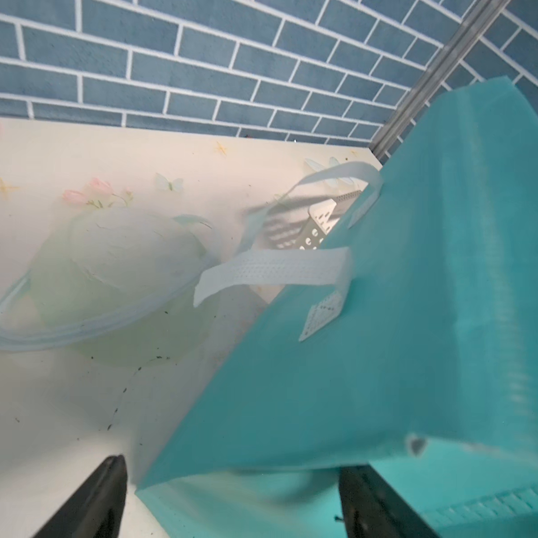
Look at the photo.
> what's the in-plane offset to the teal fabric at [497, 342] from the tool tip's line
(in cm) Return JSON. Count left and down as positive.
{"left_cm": -5.7, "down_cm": -4.9}
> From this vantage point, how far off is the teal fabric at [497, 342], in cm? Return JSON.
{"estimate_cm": 6.5}
